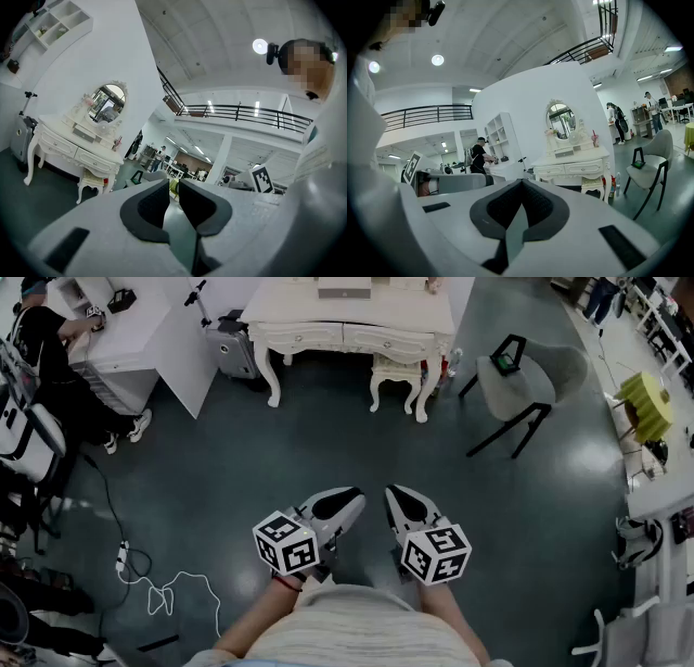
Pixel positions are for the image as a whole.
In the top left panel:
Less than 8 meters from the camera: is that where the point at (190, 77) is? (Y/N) Y
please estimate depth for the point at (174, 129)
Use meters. 4.749 meters
